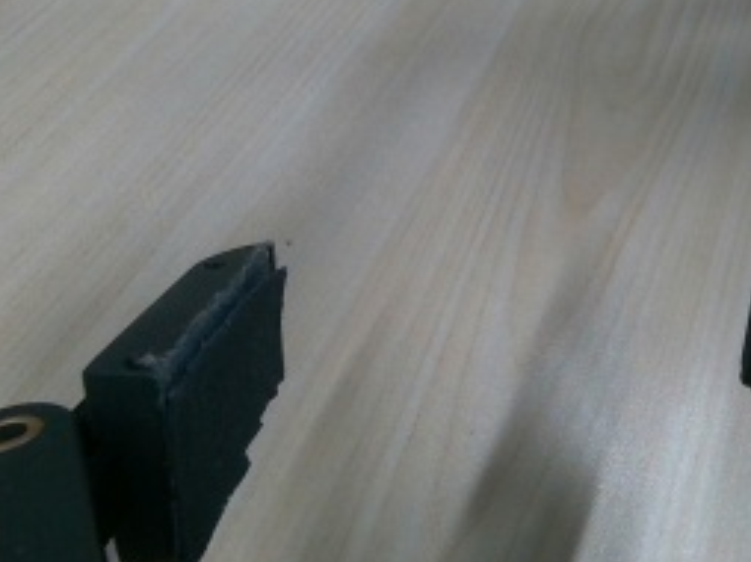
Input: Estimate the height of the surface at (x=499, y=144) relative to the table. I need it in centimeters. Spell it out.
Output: Zero centimetres
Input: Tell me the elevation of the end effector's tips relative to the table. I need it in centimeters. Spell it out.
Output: Three centimetres
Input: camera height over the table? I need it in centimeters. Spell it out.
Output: Thirteen centimetres
